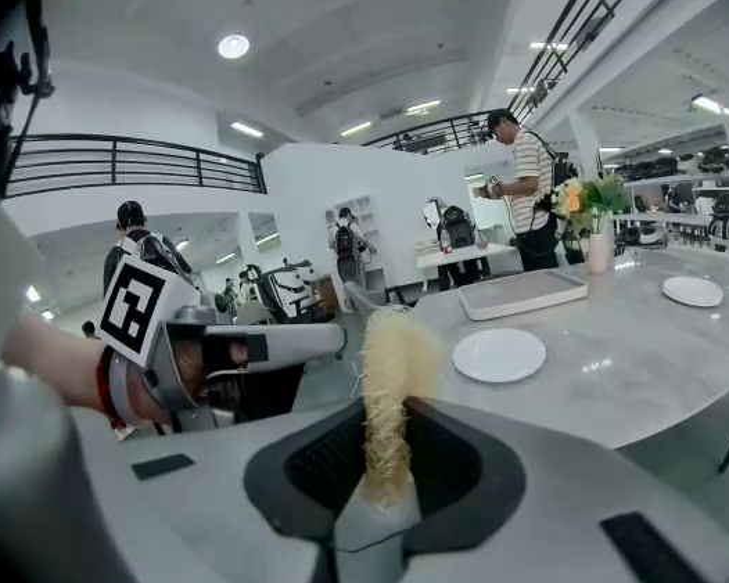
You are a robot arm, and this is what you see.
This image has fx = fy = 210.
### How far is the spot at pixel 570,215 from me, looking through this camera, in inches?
16.6 in

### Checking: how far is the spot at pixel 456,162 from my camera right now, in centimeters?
318.5 cm

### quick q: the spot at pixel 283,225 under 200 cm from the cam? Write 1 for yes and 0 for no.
0

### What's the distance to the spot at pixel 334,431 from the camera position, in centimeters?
7.4 cm

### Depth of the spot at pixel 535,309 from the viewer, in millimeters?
376 mm

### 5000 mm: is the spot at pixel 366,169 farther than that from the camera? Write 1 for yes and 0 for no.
0

